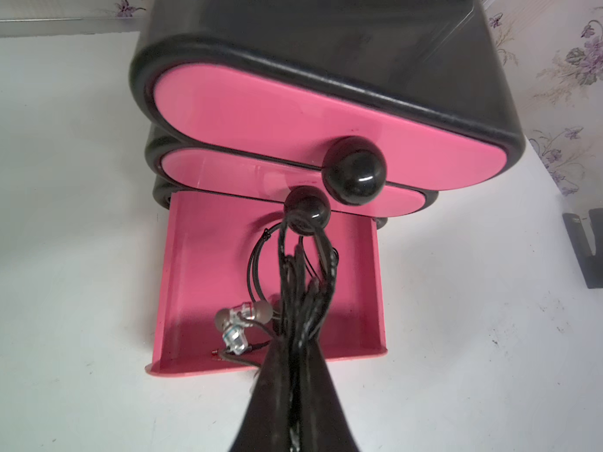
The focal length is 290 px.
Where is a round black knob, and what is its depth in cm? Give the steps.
Position in the image: (354, 173)
Edge pixels: (321, 171), (386, 171)
Span in pixels = 386 - 321 = 65 px
Real span ≈ 2.9 cm
Depth = focal length × real span / span in pixels = 290 × 2.9 / 65 = 12.9 cm
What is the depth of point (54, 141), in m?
0.238
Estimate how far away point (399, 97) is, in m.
0.121
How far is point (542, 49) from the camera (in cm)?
51.2
